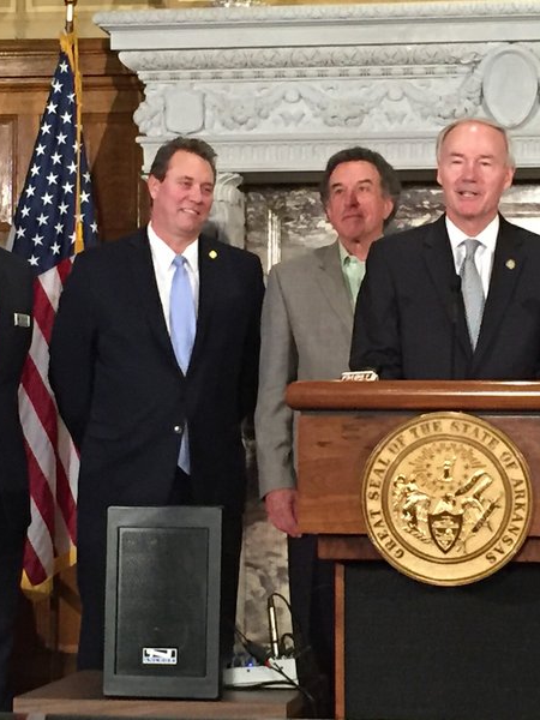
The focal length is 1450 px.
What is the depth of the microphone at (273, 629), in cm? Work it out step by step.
Edge pixels: (271, 594), (275, 657)
Real size parallel to the image plane ≈ 14.4 cm
Size in the image = √((275 − 271)² + (657 − 594)²) = 63 px
Depth = focal length × real size / size in the image = 1450 × 14.4 / 63 = 331.4 cm
